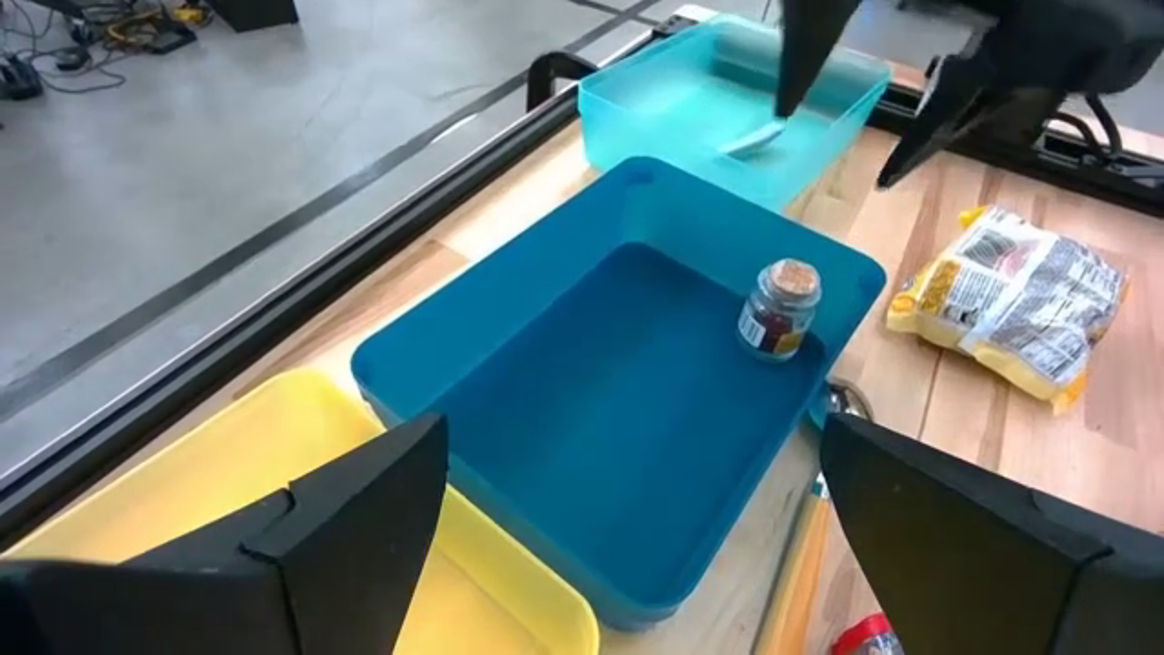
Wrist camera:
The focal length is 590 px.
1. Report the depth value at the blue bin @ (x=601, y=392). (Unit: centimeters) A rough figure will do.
36 centimeters
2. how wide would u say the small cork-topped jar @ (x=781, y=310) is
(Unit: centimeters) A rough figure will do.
4 centimeters
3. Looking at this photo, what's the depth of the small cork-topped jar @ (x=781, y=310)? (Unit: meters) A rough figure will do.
0.35 meters
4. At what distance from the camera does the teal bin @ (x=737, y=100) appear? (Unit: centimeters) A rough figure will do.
61 centimeters
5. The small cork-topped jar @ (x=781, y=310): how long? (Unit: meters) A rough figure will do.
0.07 meters
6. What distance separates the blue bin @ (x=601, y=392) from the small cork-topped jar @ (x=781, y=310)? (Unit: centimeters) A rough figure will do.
12 centimeters
